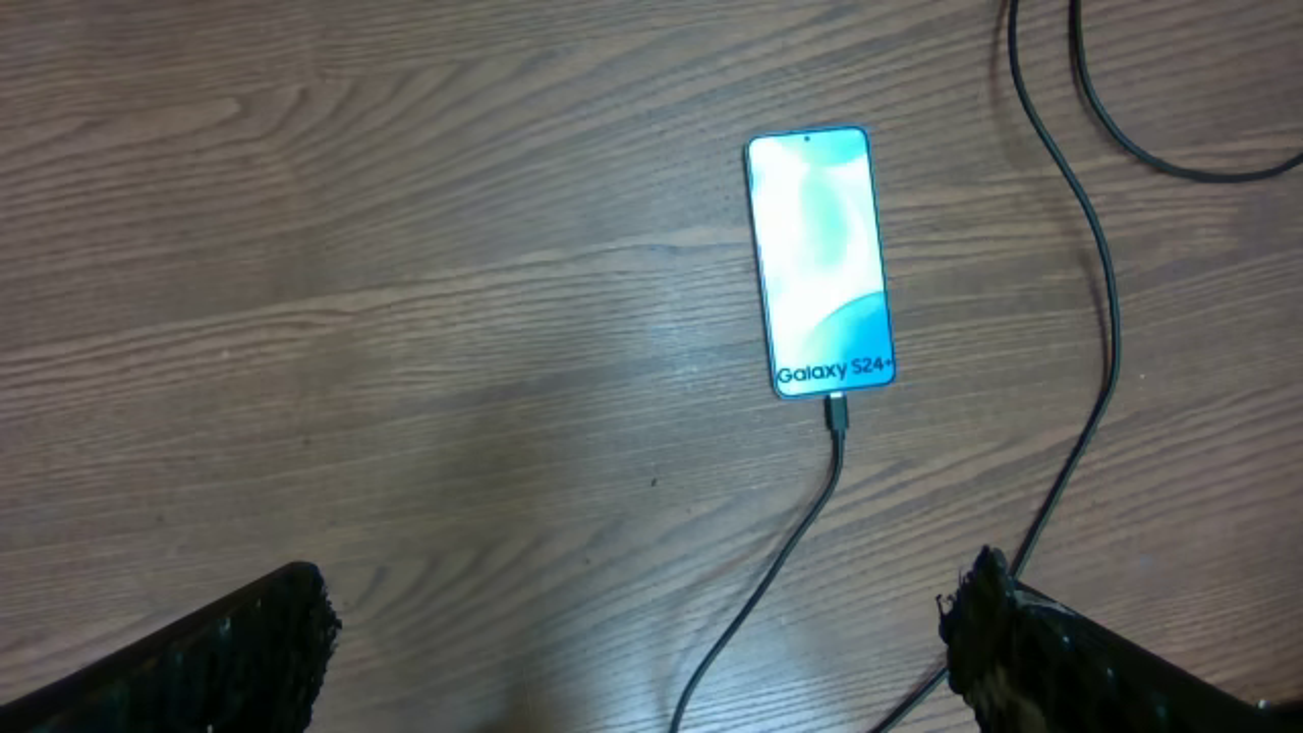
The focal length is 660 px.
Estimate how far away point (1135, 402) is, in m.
0.419
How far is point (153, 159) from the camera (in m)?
0.378
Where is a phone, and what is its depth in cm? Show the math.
Pixel: (807, 163)
Edge pixels: (804, 131), (836, 392)
Size in pixels = sqrt((836 - 804)**2 + (392 - 131)**2) = 263 px
True size ~ 15.8 cm
Distance from the camera = focal length * true size / size in pixels = 660 * 15.8 / 263 = 39.7 cm
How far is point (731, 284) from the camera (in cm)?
40.1
